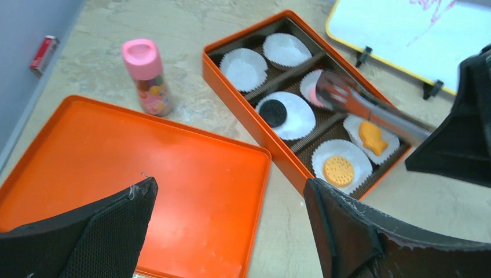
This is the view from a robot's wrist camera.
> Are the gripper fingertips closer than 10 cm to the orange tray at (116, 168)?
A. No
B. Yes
A
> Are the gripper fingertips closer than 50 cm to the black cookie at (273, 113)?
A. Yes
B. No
A
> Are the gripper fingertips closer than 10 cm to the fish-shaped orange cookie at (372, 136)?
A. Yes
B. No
B
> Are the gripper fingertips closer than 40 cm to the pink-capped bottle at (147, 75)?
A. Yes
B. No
A
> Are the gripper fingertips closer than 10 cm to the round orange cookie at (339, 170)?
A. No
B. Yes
A
